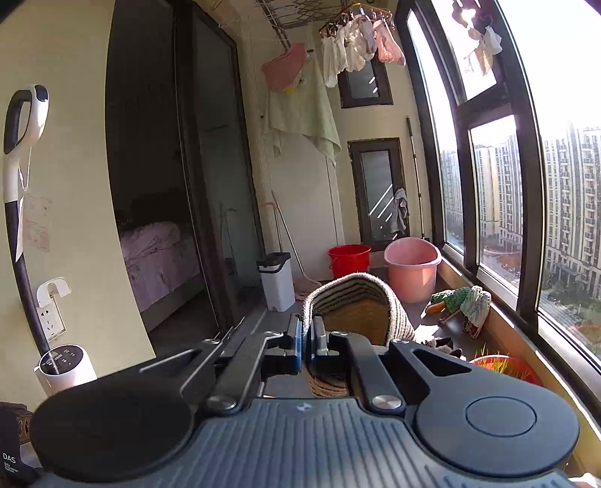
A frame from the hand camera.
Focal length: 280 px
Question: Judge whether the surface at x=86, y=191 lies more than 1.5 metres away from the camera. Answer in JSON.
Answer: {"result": false}

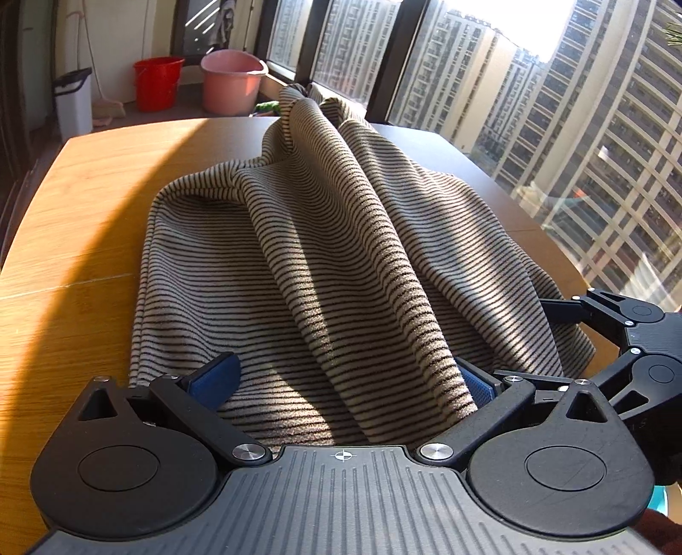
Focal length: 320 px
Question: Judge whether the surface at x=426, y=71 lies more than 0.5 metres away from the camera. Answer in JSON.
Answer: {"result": true}

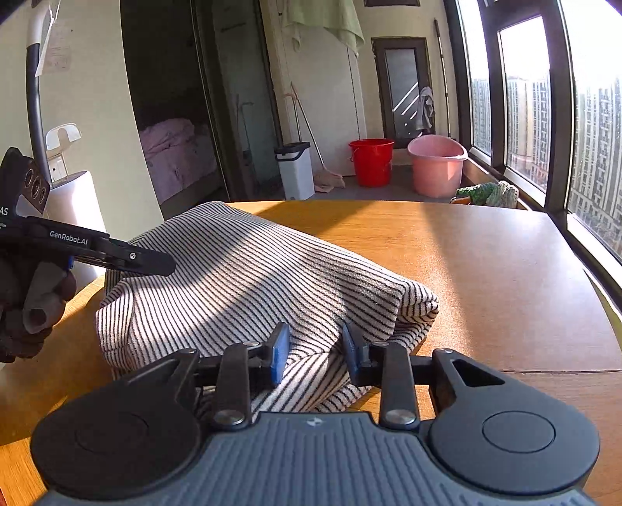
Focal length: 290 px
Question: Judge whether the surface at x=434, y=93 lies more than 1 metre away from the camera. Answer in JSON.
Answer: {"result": true}

